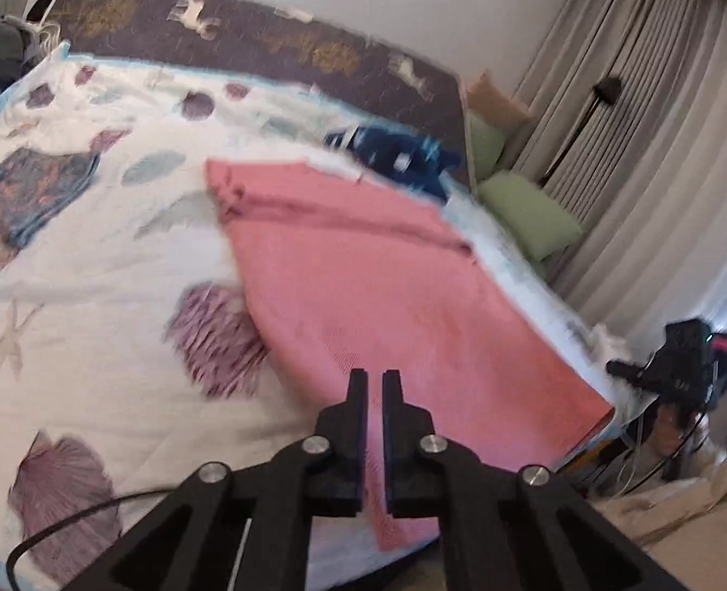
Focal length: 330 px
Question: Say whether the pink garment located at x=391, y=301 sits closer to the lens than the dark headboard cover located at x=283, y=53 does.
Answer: Yes

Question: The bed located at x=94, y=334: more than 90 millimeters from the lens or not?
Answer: Yes

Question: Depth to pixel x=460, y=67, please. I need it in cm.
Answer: About 139.1 centimeters

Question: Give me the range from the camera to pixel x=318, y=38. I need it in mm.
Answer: About 1035 millimeters

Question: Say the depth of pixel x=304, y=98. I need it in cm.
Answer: About 92.4 centimeters

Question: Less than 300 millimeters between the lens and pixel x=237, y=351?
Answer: Yes

